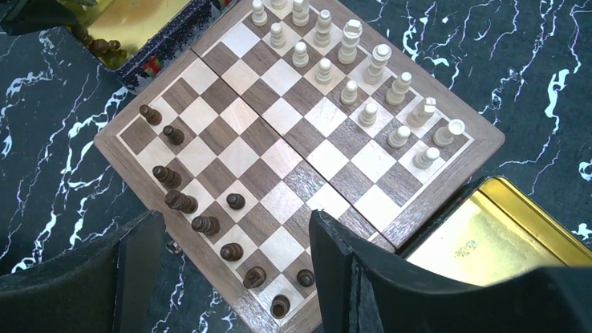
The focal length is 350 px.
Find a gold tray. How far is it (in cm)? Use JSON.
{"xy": [498, 238], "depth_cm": 31.3}
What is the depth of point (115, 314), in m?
0.097
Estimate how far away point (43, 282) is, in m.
0.070
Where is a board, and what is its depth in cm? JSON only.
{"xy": [278, 148], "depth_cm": 33.5}
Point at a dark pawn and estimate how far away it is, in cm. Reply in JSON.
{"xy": [165, 174], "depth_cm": 31.3}
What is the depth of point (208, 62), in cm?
36.3
